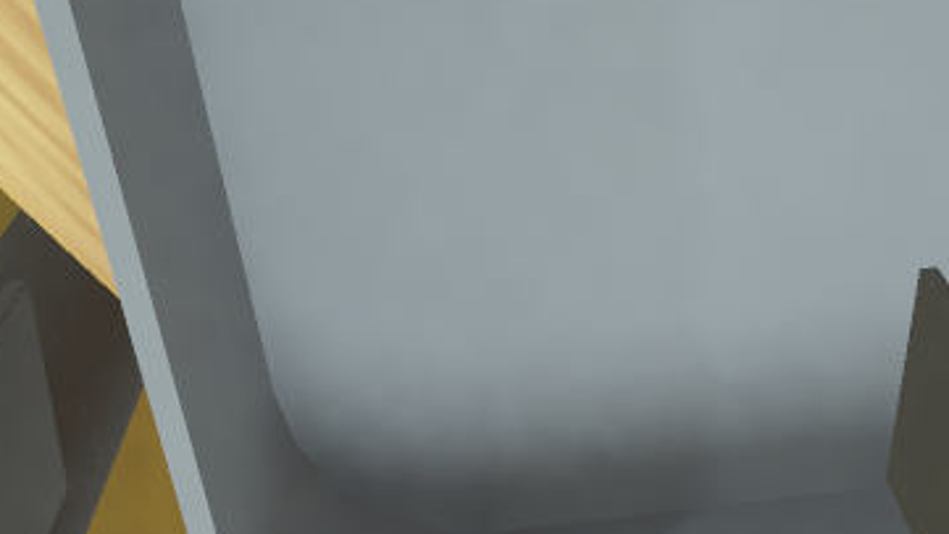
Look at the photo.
Horizontal alignment with the bin at 645,69 requires moving which way, left or right? Tell me briefly. -> The answer is right.
Estimate the distance from the camera to the bin at 645,69. Tell me briefly. -> Estimated at 21.6 cm.
Do you know how far the fingertips are from the point at 256,309? Tell me briefly. -> About 14.4 cm.
